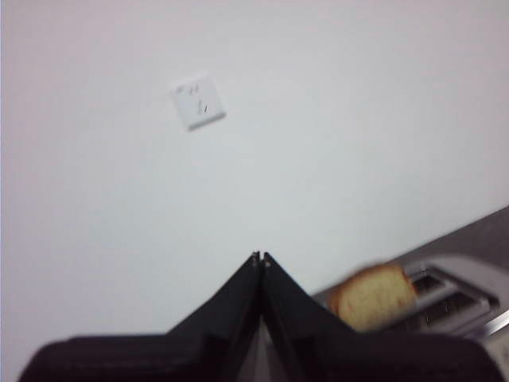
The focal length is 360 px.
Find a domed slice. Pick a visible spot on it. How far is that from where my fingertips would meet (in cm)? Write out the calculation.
Where the fingertips would meet: pixel (260, 264), depth ≈ 13.3 cm
Domed slice: pixel (373, 297), depth ≈ 41.9 cm
Ahead = object depth − fingertip depth = 41.9 − 13.3 = 28.6 cm
Right of the fingertips ≈ 13.0 cm
Down from the fingertips ≈ 9.5 cm
Distance = √(ahead² + right² + down²) = √(28.6² + 13.0² + 9.5²) = 32.8 cm
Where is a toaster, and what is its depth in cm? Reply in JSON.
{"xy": [465, 290], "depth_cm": 39.0}
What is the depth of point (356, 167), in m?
0.828
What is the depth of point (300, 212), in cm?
80.6
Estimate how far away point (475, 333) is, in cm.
33.6
